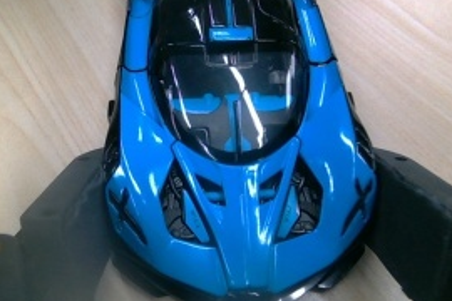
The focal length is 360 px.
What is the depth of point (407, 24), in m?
0.148
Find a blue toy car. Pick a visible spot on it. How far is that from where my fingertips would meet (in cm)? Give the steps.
Where the fingertips would meet: pixel (233, 178), depth ≈ 11.2 cm
Blue toy car: pixel (238, 159), depth ≈ 8.4 cm
Forward = object depth − fingertip depth = 8.4 − 11.2 = -2.8 cm
Right of the fingertips ≈ -0.1 cm
Down from the fingertips ≈ -0.6 cm
Straight-line distance = √(forward² + right² + down²) = √((-2.8)² + (-0.1)² + (-0.6)²) = 2.9 cm
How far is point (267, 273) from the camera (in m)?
0.083
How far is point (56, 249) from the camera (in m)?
0.064
